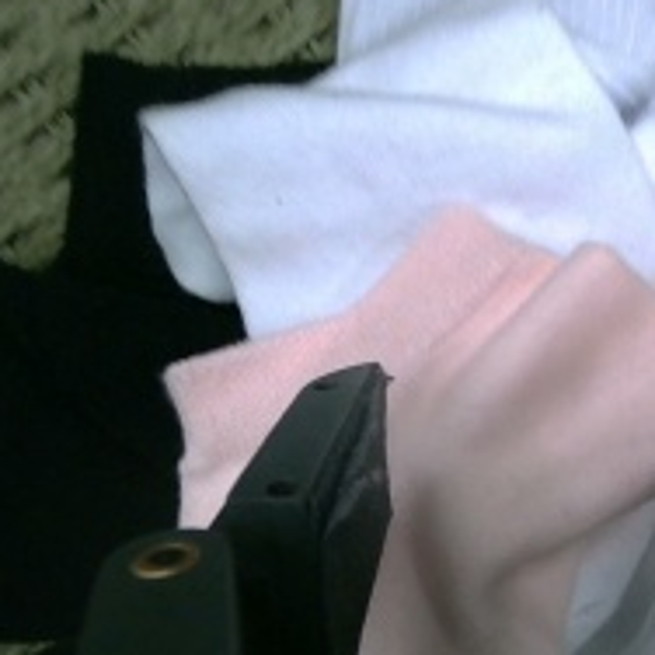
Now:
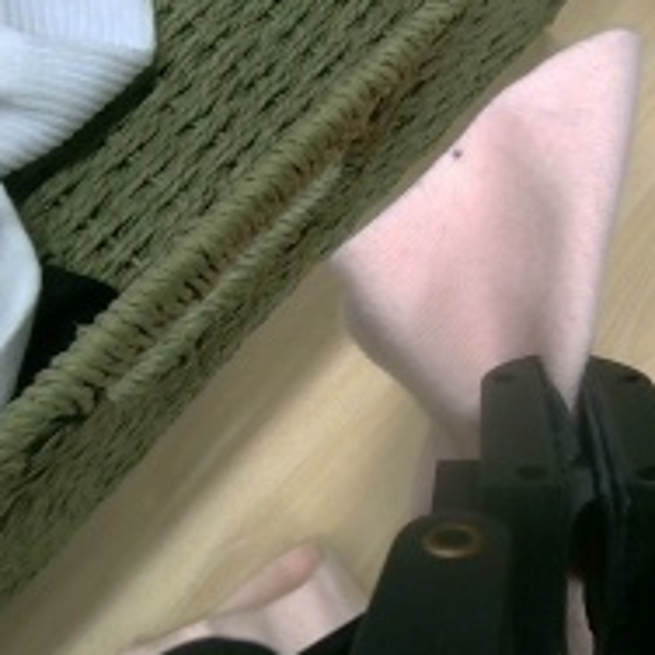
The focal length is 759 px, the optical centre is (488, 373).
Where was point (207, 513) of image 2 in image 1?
out of view
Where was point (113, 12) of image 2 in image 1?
out of view
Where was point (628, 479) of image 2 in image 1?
on the gripper
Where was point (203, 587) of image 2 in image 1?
out of view
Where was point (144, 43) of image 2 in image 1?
out of view
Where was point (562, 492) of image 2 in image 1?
on the gripper
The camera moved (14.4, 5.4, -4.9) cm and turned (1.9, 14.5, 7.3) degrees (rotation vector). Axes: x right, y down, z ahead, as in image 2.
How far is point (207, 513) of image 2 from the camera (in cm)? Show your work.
Same point in image 1: out of view, so can't triangulate
Depth by eye ≈ 24.1 cm
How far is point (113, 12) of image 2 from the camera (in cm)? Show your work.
Same point in image 1: out of view, so can't triangulate
Depth by eye ≈ 24.3 cm
